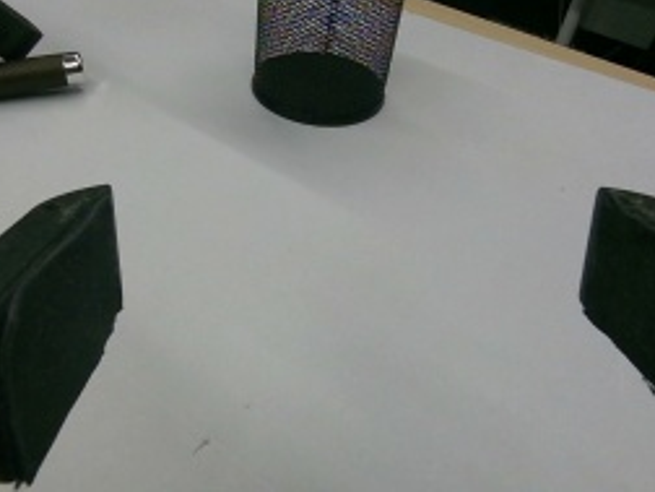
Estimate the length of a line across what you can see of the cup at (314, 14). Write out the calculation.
Real size ≈ 7.5 cm
Edge pixels: (259, 14), (400, 16)
Apparent size = √((400 − 259)² + (16 − 14)²) = 141 px
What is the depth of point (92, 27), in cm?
39.3
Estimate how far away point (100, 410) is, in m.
0.181
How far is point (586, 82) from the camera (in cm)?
40.6
